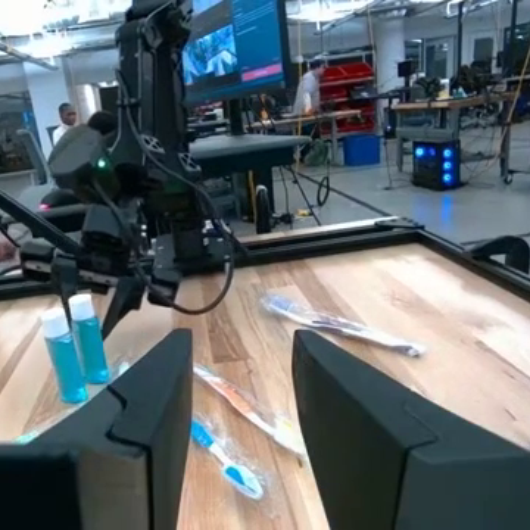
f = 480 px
> If you cut the photo vertically between the toothbrush seen at (237, 476) and the white cap seen at (81, 301), would the white cap seen at (81, 301) be on the right-hand piece?
a) yes
b) no
b
> If the arm slides the white cap seen at (81, 301) to the right in the image, does that move it away from or toward the toothbrush seen at (237, 476)?
a) away from
b) toward
b
> Sharing only one half of the picture, left or right, which half would mostly leave out the white-capped blue bottle seen at (87, 330)?
a) left
b) right
b
